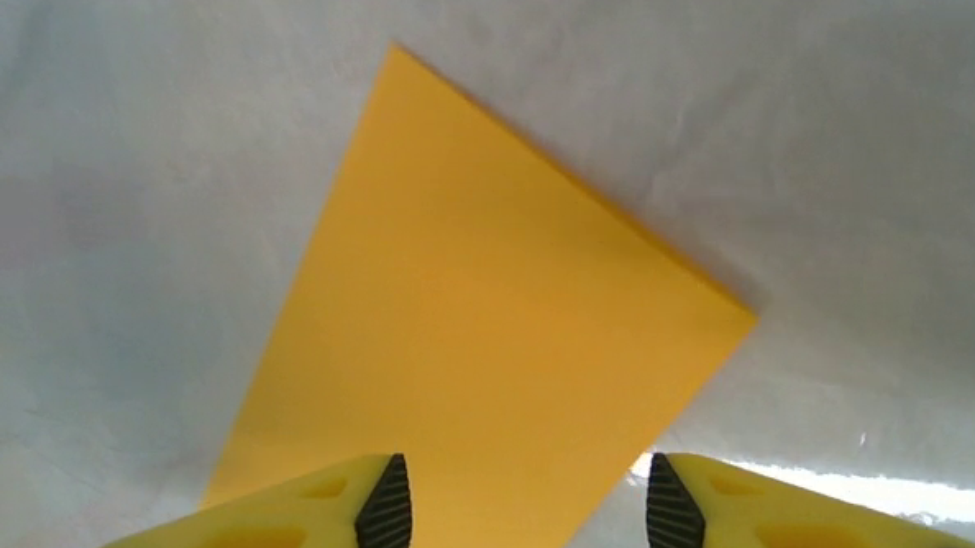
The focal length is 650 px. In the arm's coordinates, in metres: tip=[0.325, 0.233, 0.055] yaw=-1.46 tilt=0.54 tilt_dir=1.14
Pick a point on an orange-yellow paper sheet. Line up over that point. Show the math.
Orange-yellow paper sheet: pixel (483, 324)
Where the gripper would land: (627, 376)
Offset right in the image: about -0.033 m
Offset up in the image: about 0.007 m
Image right, in the arm's axes = (cos(yaw), sin(yaw)) = (cos(-1.46), sin(-1.46)) = (0.111, -0.994)
Image up, in the arm's axes = (-sin(yaw), cos(yaw)) = (0.994, 0.111)
Move = offset right * image right + offset up * image up = -0.033 * (0.111, -0.994) + 0.007 * (0.994, 0.111) = (0.003, 0.034) m
New position = tip + move = (0.325, 0.233) + (0.003, 0.034) = (0.328, 0.267) m
Length of the move = sqrt(0.003^2 + 0.034^2) = 0.034 m
Lined up already (within 0.02 m)? 0.034 >= 0.02, so no
